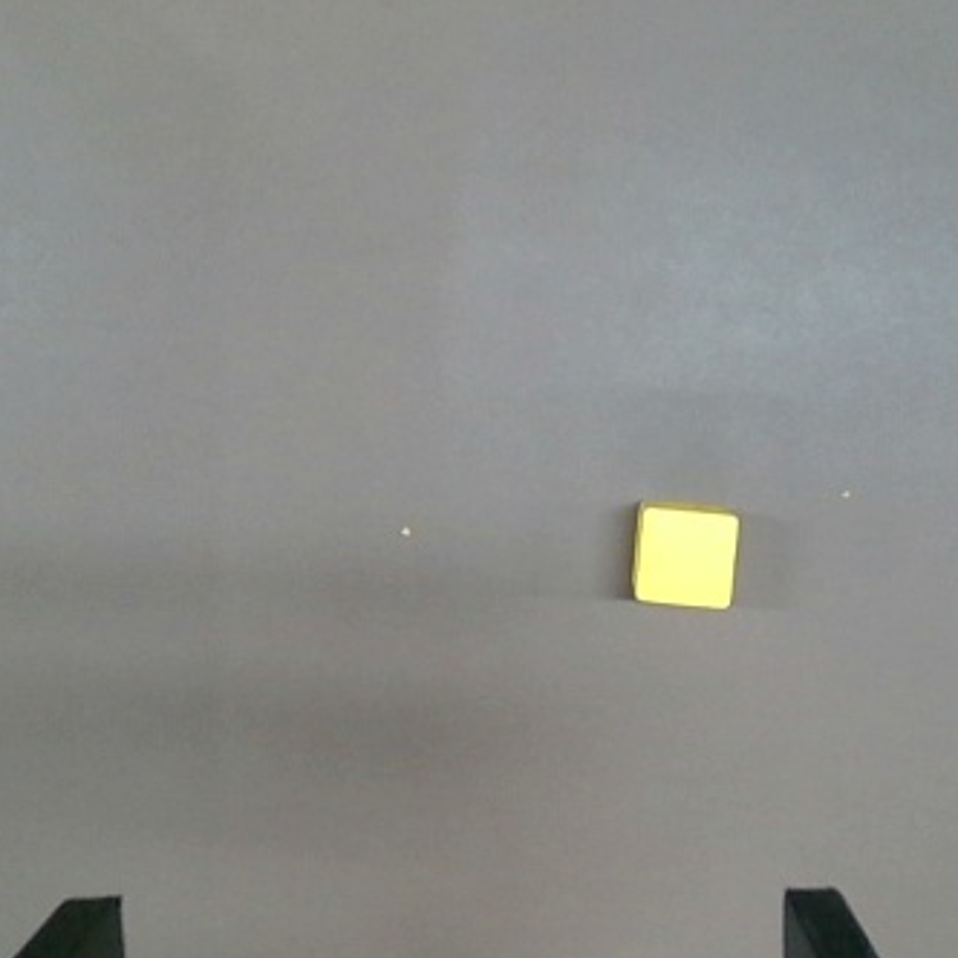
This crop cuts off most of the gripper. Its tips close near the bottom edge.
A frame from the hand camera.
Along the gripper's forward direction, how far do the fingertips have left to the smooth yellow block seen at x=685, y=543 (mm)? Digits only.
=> 420
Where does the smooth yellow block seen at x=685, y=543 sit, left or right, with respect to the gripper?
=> right
